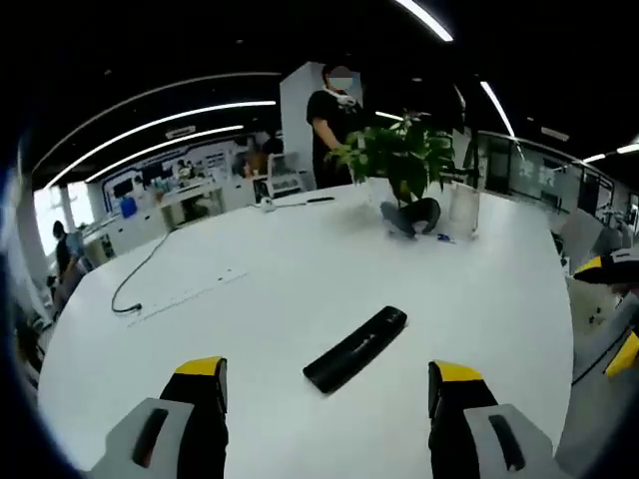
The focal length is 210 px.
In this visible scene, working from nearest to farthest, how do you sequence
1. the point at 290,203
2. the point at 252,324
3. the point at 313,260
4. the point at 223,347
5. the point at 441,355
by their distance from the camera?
the point at 441,355 → the point at 223,347 → the point at 252,324 → the point at 313,260 → the point at 290,203

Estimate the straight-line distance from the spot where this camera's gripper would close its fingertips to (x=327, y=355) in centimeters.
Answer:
11.2

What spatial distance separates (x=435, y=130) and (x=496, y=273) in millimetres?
459

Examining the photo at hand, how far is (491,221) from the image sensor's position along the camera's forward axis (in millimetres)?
612

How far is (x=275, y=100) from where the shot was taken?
3.359 m

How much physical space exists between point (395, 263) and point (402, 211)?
230 mm

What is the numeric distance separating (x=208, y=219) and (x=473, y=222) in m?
1.003

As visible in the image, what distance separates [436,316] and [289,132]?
3369mm

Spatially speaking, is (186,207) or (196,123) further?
(196,123)

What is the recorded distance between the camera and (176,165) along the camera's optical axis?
2.884 metres

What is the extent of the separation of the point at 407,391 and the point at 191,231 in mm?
856

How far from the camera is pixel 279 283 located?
374 millimetres

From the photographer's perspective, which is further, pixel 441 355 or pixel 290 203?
pixel 290 203

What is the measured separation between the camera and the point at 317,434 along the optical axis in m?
0.145

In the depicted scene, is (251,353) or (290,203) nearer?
(251,353)

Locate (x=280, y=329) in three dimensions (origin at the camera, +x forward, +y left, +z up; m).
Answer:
(0.275, 0.069, -0.104)

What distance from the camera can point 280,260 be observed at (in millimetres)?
449

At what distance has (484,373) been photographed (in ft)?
0.561

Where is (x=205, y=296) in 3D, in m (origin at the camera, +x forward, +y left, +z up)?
(0.343, 0.235, -0.079)

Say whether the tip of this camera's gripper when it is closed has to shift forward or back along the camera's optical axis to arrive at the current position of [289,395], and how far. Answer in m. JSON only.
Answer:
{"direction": "forward", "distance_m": 0.062}

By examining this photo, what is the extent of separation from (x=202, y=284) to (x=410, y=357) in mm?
399

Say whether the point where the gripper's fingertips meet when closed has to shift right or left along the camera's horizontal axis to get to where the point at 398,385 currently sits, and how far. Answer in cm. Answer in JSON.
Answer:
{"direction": "right", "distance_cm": 7.7}

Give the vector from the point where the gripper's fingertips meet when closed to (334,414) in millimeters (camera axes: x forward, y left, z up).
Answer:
(41, -8, -107)

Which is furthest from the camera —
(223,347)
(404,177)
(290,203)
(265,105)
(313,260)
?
(265,105)

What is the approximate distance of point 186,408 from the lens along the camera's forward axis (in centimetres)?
5.0

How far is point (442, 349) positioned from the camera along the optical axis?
21.9 centimetres

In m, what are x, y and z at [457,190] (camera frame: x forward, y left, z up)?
(0.454, -0.329, 0.167)
